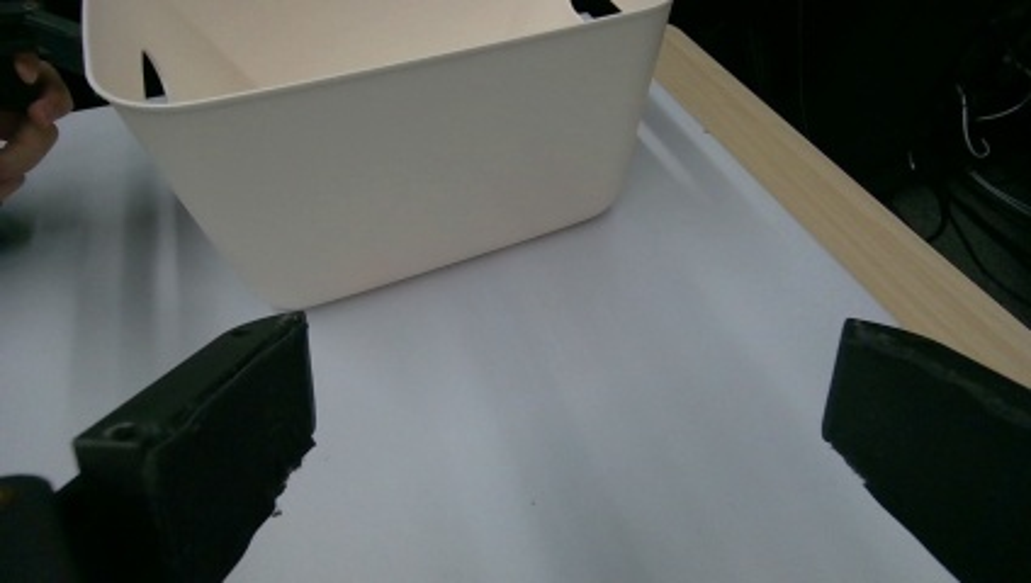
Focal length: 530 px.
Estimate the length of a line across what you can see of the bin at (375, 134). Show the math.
True span ~ 23.9 cm
Edge pixels: (149, 154), (631, 154)
Span in pixels = 631 - 149 = 482 px
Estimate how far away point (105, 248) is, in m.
0.339
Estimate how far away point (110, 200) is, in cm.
36.5
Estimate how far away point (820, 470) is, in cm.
26.3
